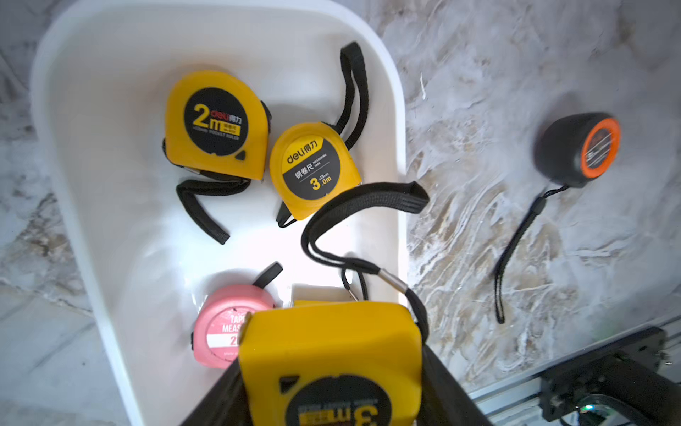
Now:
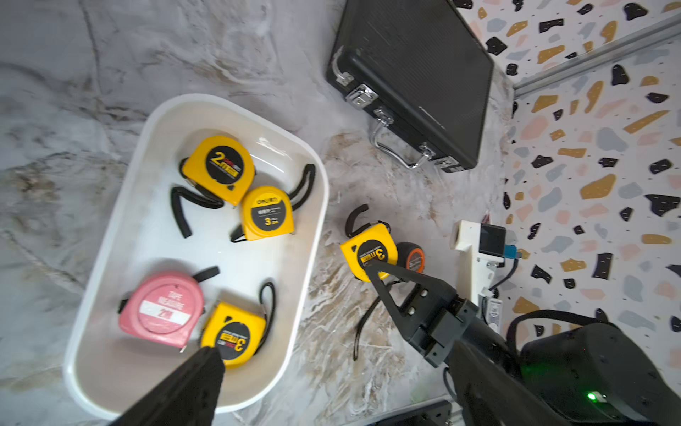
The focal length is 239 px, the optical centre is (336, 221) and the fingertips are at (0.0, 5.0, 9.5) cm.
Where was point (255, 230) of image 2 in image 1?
[302, 203]
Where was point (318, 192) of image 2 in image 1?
[382, 96]
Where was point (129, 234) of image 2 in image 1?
[154, 267]
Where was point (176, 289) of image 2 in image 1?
[235, 312]
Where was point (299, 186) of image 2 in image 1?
[347, 101]
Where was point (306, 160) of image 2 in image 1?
[341, 40]
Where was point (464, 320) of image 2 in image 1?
out of view
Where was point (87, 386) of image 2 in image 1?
out of view
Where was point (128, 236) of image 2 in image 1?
[153, 269]
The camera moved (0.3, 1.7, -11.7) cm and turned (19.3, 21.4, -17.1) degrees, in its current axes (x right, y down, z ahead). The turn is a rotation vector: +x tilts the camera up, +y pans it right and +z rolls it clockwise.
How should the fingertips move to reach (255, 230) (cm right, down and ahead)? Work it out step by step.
Match in image 1: (302, 203)
Lens distortion: small
With the camera's turn undone = (302, 203) rotated by (-19.3, -21.4, 17.1) degrees = (194, 262)
Disparity in x = 194 - 255 = -61 px
Pixels from centre = 194 - 336 = -142 px
Depth = (focal length * move right - pixels from centre * move ahead) / disparity = (239 * 0.3 - (-142) * (-11.7)) / (-61) = (71.7 - 1661.4) / (-61) = -1589.7 / (-61) = 26.1 cm
Right of the camera ~ -8.8 cm
Down from the camera ~ 0.8 cm
From the fingertips = (right, down, depth) - fingertips = (-8.8, 0.8, 26.1) - (0.0, 5.0, 9.5) = (-8.8, -4.2, 16.6) cm
Would closing now pinch that exact spot? no
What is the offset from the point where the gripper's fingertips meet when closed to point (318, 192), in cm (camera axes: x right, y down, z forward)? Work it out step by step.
Match in image 1: (382, 96)
Lens distortion: small
With the camera's turn undone = (382, 96) rotated by (-19.3, -21.4, 17.1) degrees = (312, 191)
Disparity in x = 312 - 318 = -6 px, too small to triangulate
Estimated depth ~ 26.5 cm
Right of the camera ~ -2.0 cm
Down from the camera ~ -3.0 cm
From the fingertips = (right, down, depth) - fingertips = (-2.0, -3.0, 26.5) - (0.0, 5.0, 9.5) = (-2.0, -8.0, 17.0) cm
Would closing now pinch that exact spot? no
